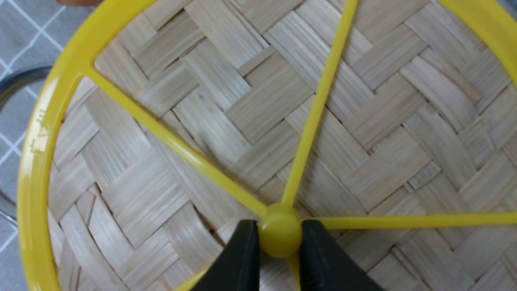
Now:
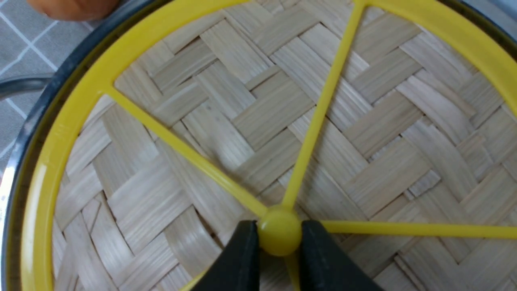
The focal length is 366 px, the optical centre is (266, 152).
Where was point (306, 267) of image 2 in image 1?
on the gripper
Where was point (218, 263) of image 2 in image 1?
on the gripper
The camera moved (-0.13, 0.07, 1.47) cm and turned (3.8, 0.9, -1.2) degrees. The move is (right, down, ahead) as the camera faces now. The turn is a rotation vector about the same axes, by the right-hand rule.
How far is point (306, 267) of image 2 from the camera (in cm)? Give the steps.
Match in image 1: it moves with the camera, so can't triangulate
Depth ~ 9.9 cm
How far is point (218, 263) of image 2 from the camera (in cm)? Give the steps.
Match in image 1: it moves with the camera, so can't triangulate
Depth ~ 8.8 cm
